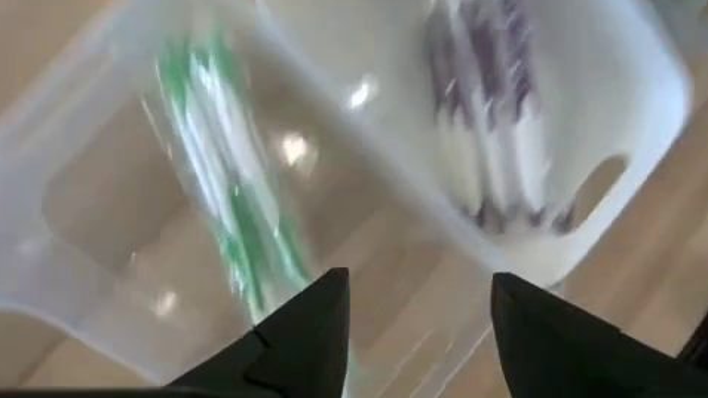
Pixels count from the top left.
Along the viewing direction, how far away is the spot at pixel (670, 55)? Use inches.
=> 8.9in
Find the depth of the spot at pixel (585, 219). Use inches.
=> 9.6in
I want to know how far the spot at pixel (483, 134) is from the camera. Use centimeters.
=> 24.0cm
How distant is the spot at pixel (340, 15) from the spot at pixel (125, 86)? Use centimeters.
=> 11.1cm
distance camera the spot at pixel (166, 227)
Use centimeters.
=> 24.5cm
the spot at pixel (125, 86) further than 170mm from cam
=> Yes
